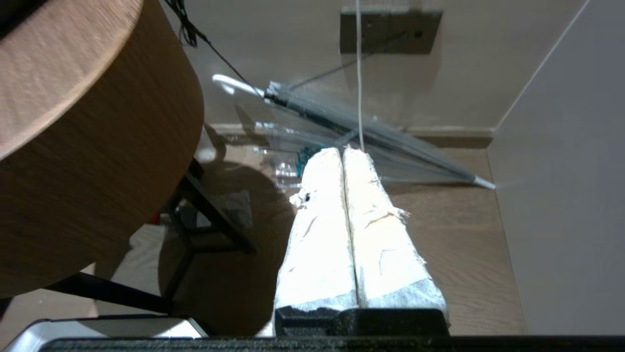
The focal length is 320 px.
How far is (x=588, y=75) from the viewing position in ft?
1.623

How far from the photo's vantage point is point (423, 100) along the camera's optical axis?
73.5cm

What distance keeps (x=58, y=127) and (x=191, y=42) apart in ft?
1.186

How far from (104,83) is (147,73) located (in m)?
0.048

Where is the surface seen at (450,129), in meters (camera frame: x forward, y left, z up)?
(0.821, -0.353, 0.129)

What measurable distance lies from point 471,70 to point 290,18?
38.1cm

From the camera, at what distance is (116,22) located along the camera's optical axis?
0.270m

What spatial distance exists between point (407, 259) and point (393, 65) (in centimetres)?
63.3

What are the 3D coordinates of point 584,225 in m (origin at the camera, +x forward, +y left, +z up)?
(0.494, -0.427, -0.074)

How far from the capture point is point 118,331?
0.463m

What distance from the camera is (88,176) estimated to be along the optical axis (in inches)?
10.07

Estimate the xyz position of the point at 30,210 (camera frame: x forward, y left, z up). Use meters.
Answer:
(0.235, 0.217, -0.024)

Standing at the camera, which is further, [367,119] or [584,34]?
[367,119]

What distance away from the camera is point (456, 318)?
2.239ft

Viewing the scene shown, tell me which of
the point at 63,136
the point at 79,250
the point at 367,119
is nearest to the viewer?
the point at 63,136

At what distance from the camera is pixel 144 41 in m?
0.274

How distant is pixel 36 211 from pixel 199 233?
0.559 m

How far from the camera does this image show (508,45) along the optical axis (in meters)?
0.585

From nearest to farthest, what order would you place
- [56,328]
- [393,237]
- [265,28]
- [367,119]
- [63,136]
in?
[393,237] → [63,136] → [56,328] → [265,28] → [367,119]

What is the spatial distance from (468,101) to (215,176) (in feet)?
2.211

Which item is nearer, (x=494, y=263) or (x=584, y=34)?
(x=584, y=34)

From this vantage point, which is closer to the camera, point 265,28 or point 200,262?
point 265,28

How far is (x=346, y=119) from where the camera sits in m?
0.694
